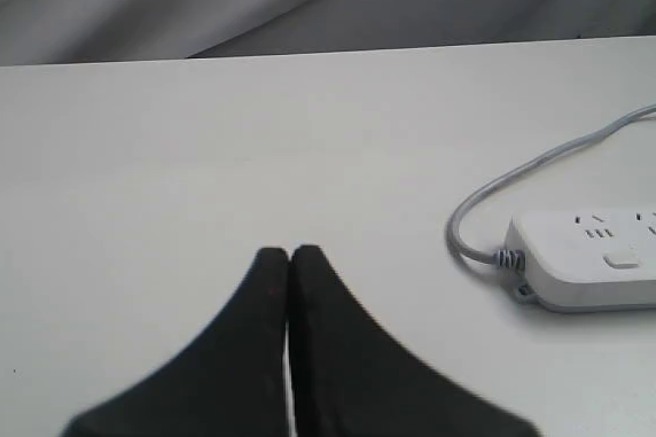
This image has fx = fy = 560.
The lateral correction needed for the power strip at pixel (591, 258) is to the right.
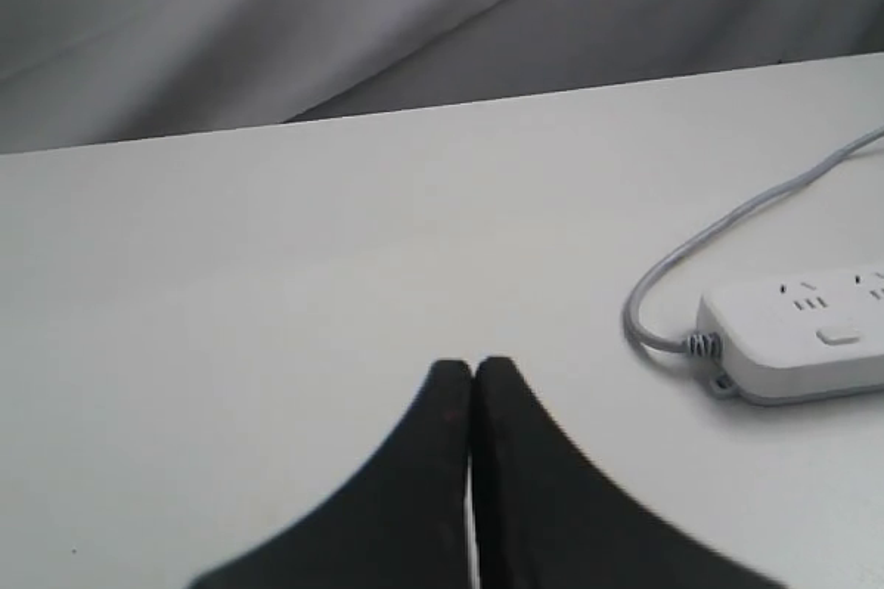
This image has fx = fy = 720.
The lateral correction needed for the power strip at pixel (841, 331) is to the right.
